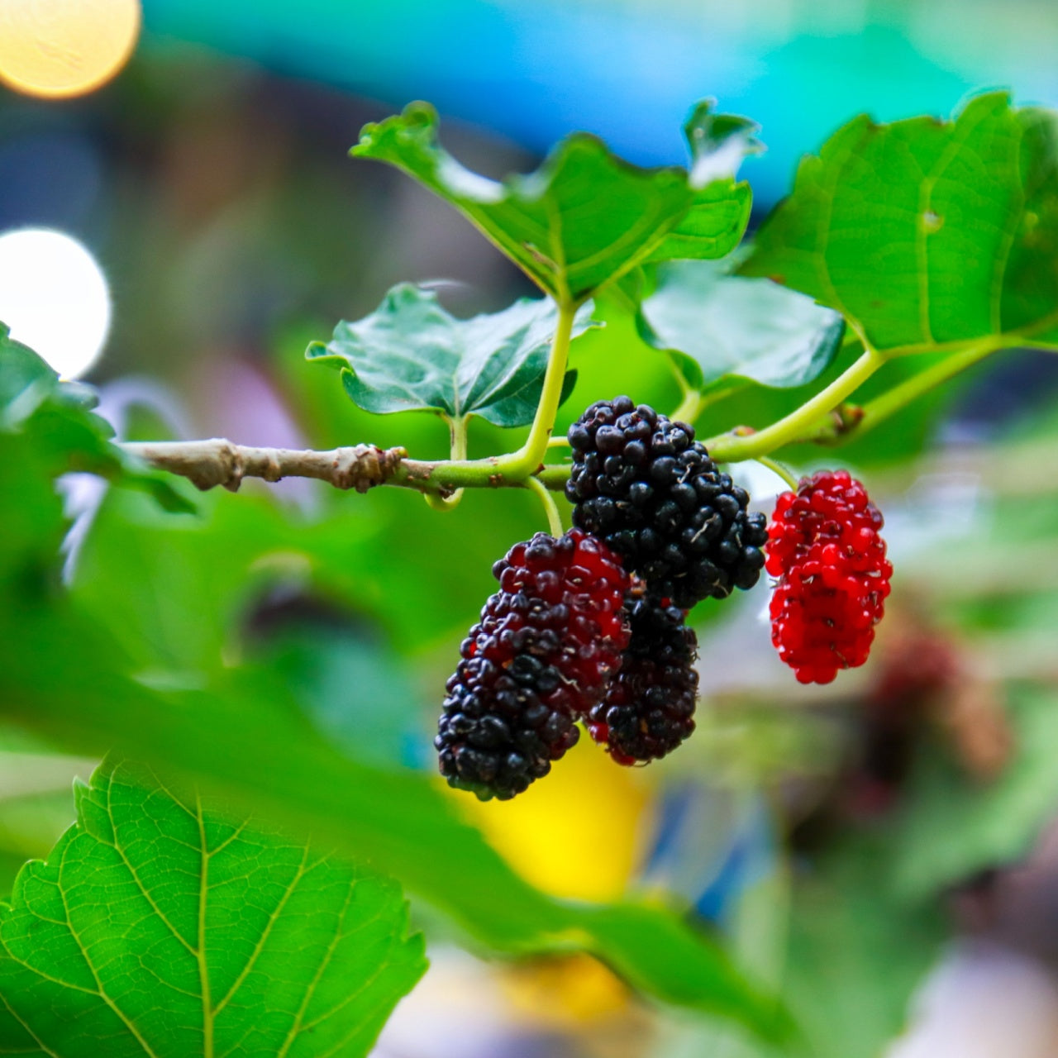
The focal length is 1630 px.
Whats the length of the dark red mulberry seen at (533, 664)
Maybe 2.5 centimeters.
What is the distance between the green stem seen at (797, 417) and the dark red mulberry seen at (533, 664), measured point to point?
Best guess: 4.7 centimeters.
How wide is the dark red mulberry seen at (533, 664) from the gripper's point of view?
Around 1.3 centimeters, I'd say.
